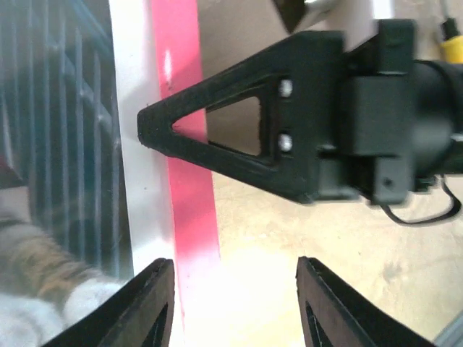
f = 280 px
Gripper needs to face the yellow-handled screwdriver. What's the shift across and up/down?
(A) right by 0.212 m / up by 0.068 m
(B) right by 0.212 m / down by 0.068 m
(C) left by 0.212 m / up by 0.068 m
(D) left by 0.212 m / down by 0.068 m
A
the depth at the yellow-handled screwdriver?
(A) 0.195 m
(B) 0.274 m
B
